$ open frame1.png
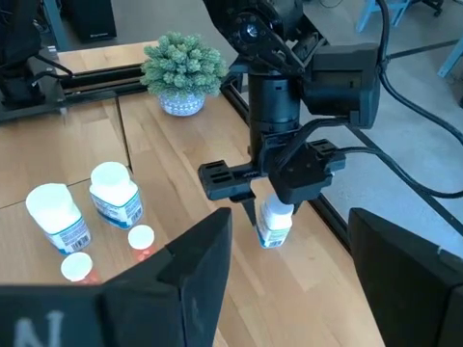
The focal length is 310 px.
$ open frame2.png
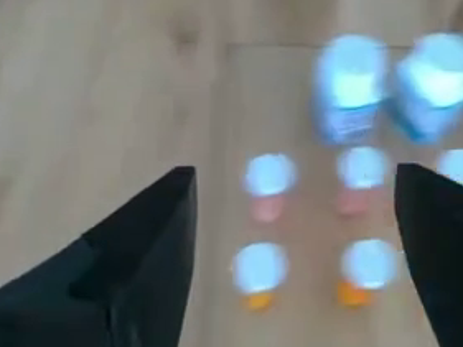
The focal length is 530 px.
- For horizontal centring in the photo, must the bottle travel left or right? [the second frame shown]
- Left.
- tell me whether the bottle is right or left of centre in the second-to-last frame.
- Left.
